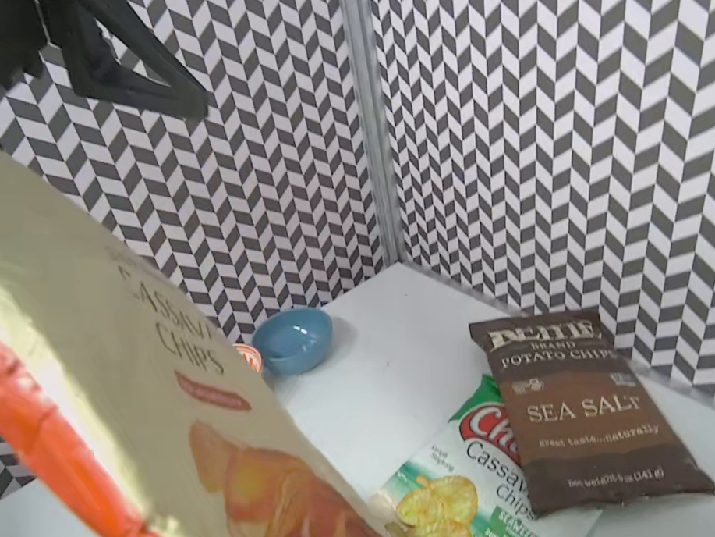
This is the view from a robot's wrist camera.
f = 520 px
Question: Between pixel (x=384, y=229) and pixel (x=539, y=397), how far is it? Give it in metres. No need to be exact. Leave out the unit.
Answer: 0.44

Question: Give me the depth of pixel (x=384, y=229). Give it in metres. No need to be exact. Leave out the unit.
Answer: 0.92

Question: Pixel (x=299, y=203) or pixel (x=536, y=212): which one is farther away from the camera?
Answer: pixel (x=299, y=203)

